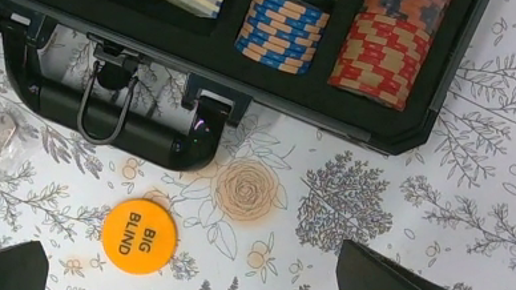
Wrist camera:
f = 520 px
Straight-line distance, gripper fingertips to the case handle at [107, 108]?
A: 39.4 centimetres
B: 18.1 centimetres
B
